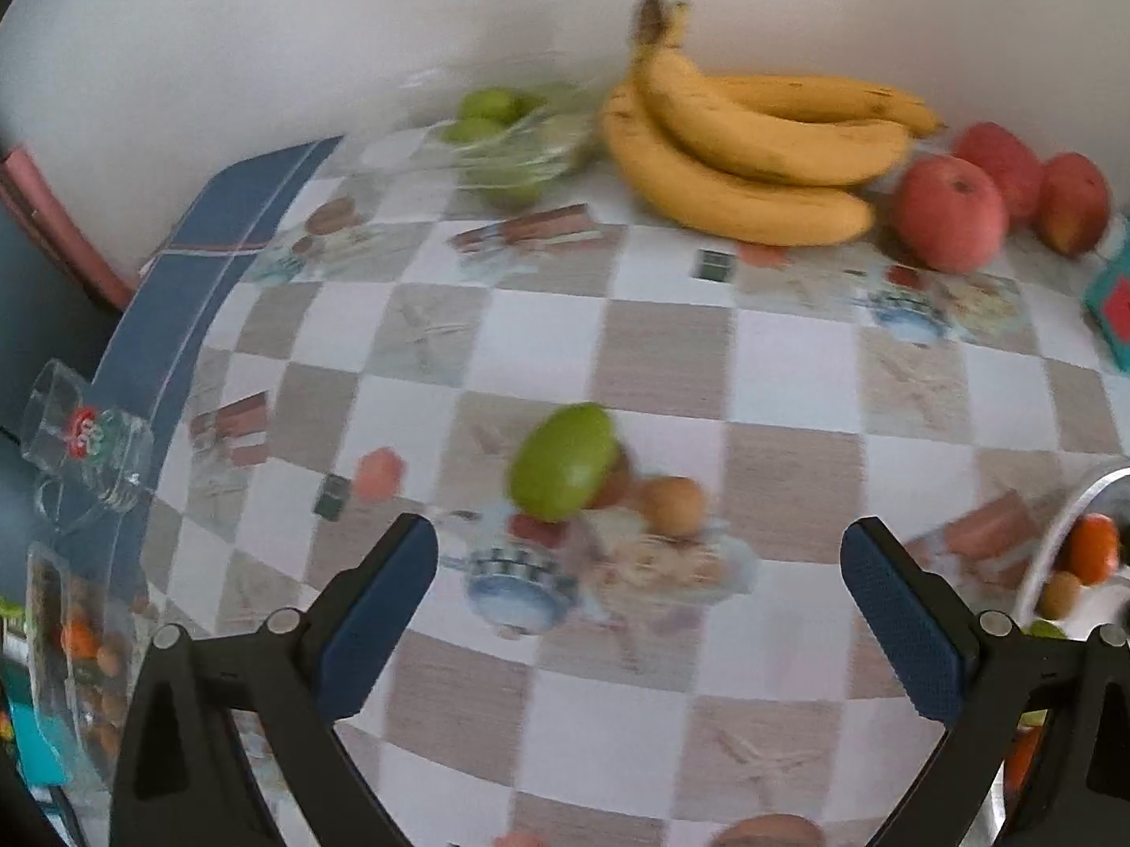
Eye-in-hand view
[request] Guess the length of the green fruit at pixel (557, 469). Tell me briefly.
[reply] It measures roughly 0.053 m.
[request] Grasp planning: width of the green fruit at pixel (557, 469)? Tell me briefly.
[reply] 0.035 m
[request] Estimate how far from the lens the green fruit at pixel (557, 469) is. Tell me briefly.
[reply] 0.184 m, roughly.
